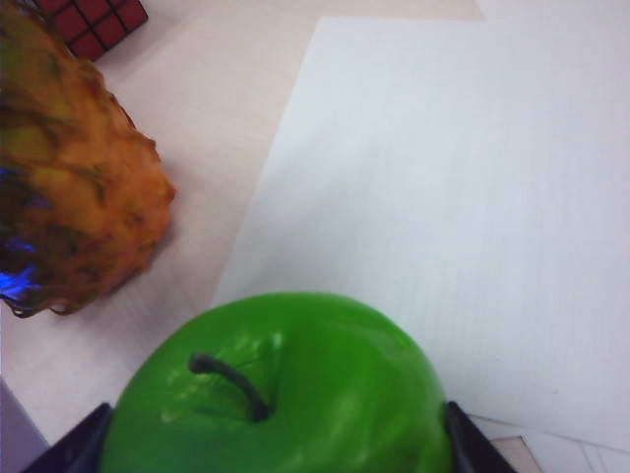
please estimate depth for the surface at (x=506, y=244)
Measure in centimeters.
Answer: Looks like 18.8 cm.
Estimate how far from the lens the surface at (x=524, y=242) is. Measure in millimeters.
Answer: Depth: 188 mm.
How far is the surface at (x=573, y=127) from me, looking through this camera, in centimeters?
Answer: The depth is 21.1 cm.
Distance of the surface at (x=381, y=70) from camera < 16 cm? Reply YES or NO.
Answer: NO
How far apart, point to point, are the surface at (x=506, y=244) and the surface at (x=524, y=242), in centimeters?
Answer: ~0.7 cm
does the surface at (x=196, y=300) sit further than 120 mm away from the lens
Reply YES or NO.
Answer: YES
